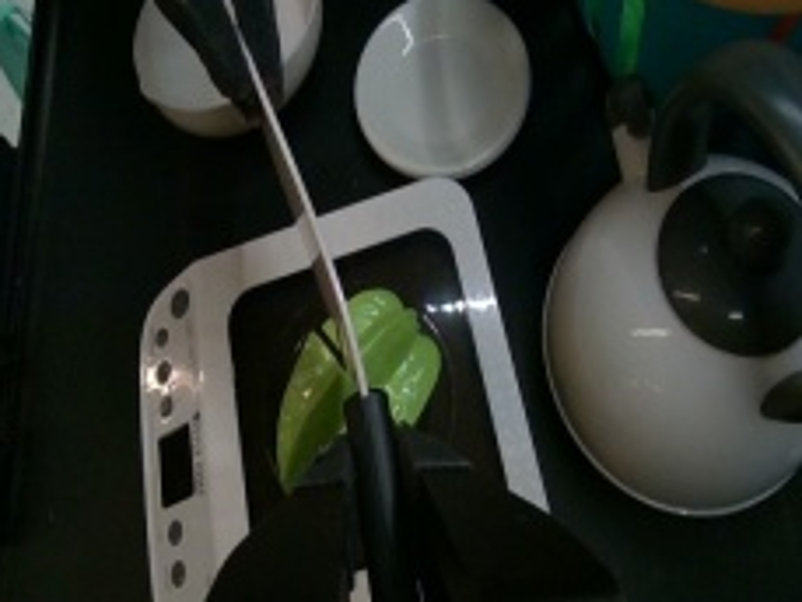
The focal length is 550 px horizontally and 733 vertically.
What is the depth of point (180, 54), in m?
0.353
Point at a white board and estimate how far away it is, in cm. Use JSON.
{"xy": [232, 327], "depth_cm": 28.3}
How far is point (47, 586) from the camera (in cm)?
28.8
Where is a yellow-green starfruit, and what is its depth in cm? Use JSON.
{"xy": [383, 369], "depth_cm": 22.9}
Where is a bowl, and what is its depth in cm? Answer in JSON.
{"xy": [176, 71], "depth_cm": 34.9}
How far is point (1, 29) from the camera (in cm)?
106.1
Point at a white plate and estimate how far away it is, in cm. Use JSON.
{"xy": [443, 82], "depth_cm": 33.3}
